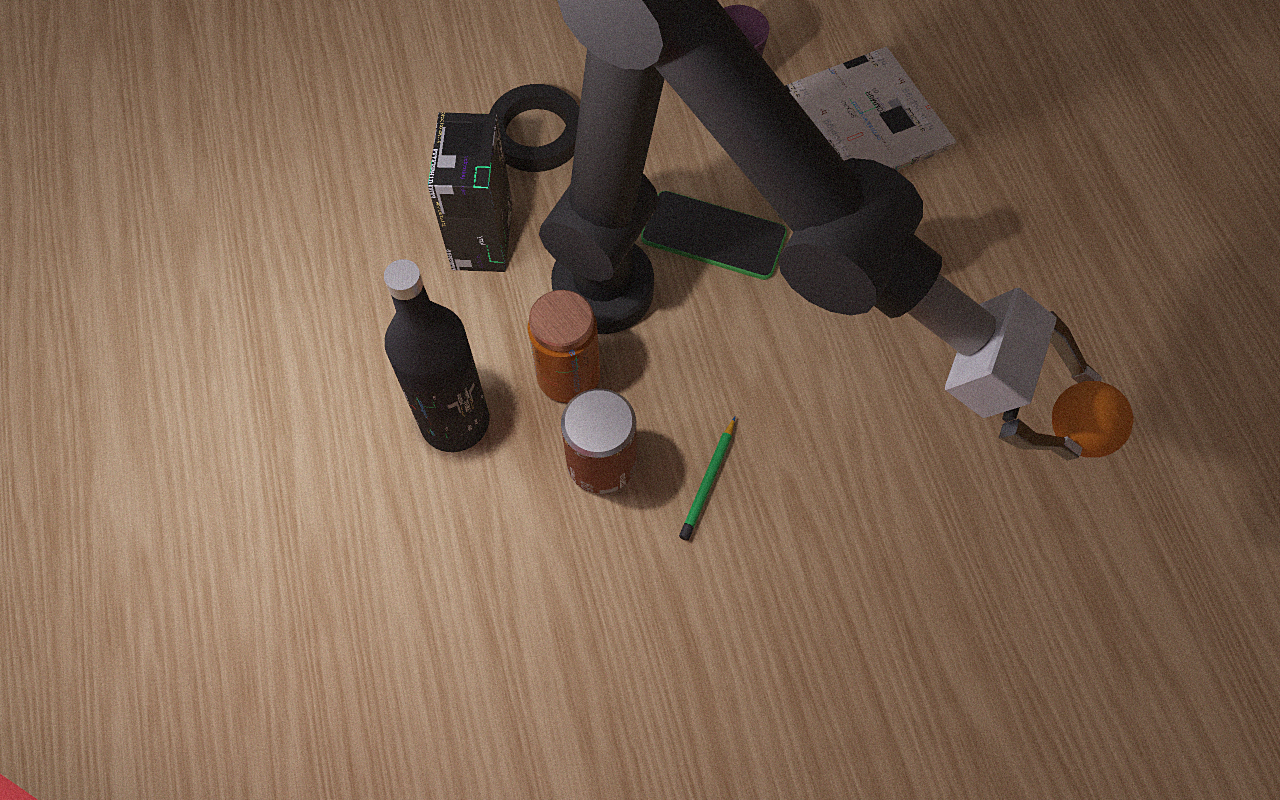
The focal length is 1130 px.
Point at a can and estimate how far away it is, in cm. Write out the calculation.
Location: (599, 440)
Edge pixels: (563, 442), (635, 439)
Size in the image = sqrt((635 - 563)^2 + (442 - 439)^2) = 72 px
Actual size ≈ 7.0 cm
Distance from the camera = focal length * actual size / size in the image = 1130 * 7.0 / 72 = 109.9 cm
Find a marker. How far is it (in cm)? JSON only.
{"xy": [707, 482], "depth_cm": 117.9}
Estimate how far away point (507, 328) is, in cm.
126.8
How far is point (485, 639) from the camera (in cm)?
112.0
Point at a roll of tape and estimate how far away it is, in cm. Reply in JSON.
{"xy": [532, 101], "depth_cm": 138.5}
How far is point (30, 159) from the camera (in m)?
1.366
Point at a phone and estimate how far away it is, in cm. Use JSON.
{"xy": [715, 235], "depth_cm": 131.2}
